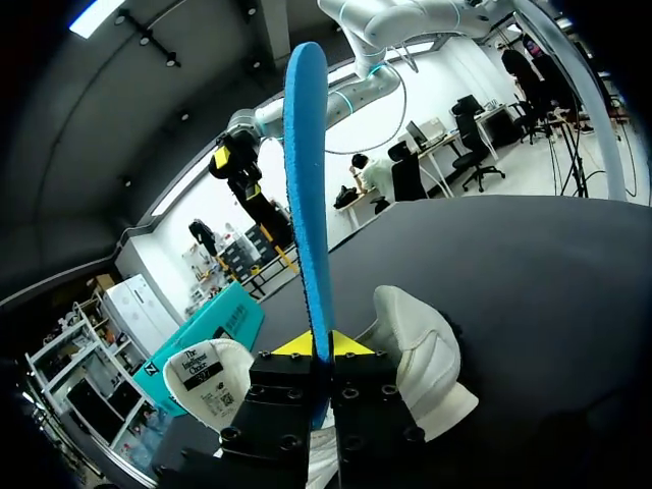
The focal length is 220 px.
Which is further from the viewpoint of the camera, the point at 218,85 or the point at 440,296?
the point at 218,85

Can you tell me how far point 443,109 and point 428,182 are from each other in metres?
1.588

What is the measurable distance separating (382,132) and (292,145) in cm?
355.0

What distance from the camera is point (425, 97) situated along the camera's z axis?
9.419 ft

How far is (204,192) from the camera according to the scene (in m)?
3.034

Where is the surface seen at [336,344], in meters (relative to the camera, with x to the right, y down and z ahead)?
(0.006, 0.045, 0.095)

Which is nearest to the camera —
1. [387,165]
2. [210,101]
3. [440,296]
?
[440,296]

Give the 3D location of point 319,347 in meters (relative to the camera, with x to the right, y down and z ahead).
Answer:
(-0.002, 0.045, 0.092)

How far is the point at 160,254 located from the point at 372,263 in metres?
3.938

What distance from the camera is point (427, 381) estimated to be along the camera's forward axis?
0.102 metres

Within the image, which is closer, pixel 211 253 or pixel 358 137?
pixel 211 253

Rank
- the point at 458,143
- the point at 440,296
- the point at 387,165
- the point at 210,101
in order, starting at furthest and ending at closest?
the point at 458,143 > the point at 210,101 > the point at 387,165 > the point at 440,296

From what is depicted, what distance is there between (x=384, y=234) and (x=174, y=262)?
151.69 inches

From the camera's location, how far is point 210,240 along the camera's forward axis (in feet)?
7.928

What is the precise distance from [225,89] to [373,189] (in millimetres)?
2747

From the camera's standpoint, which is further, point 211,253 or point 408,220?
point 211,253

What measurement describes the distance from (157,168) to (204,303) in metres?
2.367

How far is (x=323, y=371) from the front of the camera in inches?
3.58

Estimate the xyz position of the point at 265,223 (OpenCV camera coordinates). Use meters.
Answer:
(-0.674, -0.304, 2.406)

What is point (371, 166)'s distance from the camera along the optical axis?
2217mm

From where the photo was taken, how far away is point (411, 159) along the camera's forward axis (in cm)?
180.6

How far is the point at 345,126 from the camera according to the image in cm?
294.9

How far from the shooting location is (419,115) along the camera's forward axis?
2947 mm
